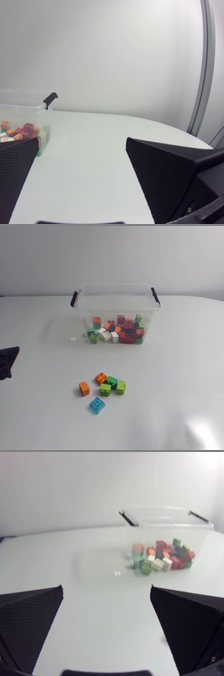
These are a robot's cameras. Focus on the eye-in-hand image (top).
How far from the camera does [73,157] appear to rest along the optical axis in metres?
0.422

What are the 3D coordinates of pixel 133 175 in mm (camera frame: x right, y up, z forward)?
(69, -185, 383)

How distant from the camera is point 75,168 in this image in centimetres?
38.0

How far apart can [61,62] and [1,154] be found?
2.356 ft

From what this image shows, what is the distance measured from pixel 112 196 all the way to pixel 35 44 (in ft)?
2.513

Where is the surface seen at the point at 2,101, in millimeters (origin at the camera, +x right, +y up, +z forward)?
(-439, 40, 446)

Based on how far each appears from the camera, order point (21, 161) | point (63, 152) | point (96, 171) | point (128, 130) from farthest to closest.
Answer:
point (128, 130), point (63, 152), point (96, 171), point (21, 161)

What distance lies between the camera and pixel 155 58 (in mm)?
736

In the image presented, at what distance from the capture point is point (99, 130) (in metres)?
0.618

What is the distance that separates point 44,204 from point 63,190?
2.43 inches

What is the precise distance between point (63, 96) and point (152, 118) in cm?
55.2

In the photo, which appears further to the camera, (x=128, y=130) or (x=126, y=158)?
(x=128, y=130)

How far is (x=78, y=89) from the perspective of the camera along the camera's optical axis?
2.439 ft

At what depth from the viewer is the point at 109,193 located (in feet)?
1.023

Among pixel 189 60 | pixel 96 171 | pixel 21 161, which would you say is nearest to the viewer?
pixel 21 161

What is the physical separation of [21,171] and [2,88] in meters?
0.875

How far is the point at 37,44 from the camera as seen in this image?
2.019 ft

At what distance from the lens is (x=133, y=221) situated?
0.791 ft

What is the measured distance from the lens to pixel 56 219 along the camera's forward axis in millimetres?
216

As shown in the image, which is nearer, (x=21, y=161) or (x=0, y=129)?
(x=21, y=161)

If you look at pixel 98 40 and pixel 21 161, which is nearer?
pixel 21 161

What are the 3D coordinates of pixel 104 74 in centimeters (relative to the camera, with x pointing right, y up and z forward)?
(-3.8, 19.6, 73.4)

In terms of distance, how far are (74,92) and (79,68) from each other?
0.446 feet
